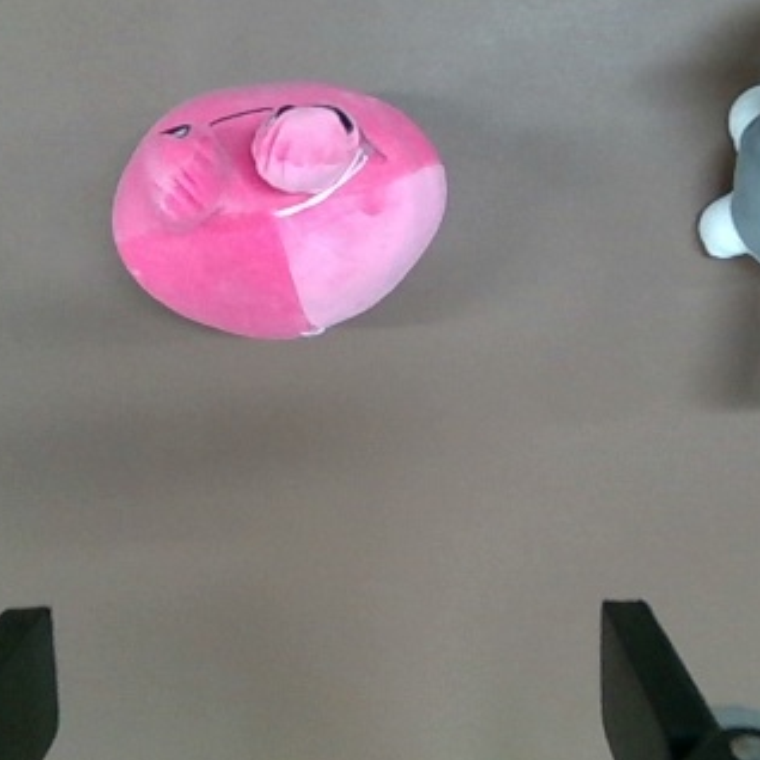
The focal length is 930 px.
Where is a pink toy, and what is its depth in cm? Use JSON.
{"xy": [276, 206], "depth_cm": 46.4}
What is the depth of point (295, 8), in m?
0.592
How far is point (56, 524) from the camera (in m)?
0.650
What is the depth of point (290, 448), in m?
0.640
